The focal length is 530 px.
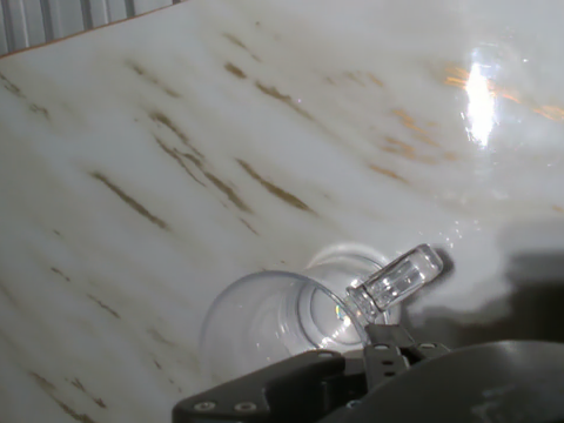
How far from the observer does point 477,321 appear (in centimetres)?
34.3

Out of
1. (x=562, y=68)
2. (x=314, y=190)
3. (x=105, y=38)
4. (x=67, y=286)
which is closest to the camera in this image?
(x=562, y=68)

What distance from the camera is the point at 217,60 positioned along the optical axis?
1.331 feet

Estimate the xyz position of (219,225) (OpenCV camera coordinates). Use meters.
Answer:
(-0.049, 0.011, 0.415)

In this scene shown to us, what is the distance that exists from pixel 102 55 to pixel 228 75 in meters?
0.12

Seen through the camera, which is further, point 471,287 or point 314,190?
point 314,190

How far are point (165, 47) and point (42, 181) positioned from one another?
16.9 centimetres

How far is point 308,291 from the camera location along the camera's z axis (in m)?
0.38

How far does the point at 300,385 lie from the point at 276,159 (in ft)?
0.92

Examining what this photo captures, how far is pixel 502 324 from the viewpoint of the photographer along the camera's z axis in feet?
1.11

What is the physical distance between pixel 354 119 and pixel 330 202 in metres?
0.06

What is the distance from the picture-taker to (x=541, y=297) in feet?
1.07

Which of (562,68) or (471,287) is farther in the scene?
(471,287)

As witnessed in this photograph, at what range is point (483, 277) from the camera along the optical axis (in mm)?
340

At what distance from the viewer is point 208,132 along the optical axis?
41.3 centimetres

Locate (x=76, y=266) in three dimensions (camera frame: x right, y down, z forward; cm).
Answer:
(-18.0, 4.8, 47.4)

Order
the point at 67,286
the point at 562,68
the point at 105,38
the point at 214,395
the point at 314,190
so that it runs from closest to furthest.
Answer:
1. the point at 214,395
2. the point at 562,68
3. the point at 314,190
4. the point at 105,38
5. the point at 67,286

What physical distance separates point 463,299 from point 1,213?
416 mm

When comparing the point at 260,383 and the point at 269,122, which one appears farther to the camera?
the point at 269,122

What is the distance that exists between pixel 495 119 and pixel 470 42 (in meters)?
0.05

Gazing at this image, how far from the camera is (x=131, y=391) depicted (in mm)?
459

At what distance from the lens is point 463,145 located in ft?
1.11

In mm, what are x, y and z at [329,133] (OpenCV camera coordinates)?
(34, -55, 374)
